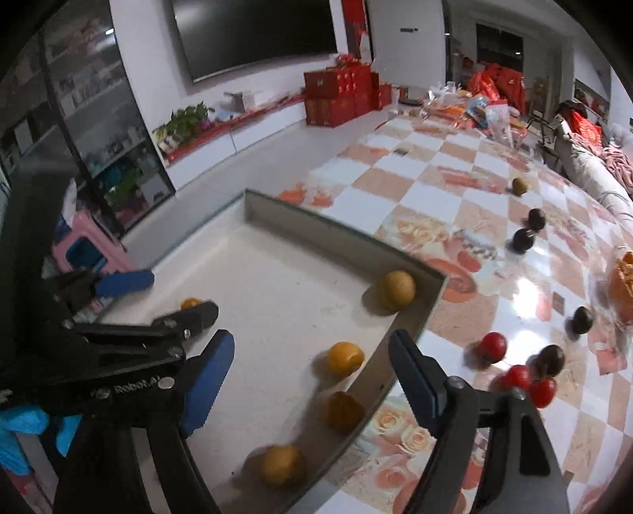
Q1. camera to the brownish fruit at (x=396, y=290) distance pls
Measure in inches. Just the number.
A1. 6.2

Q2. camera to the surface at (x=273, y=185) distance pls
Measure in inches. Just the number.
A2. 53.0

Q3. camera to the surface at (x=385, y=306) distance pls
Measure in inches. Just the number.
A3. 6.6

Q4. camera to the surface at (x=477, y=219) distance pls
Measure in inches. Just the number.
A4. 8.7

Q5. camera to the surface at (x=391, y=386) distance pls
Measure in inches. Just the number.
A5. 4.2

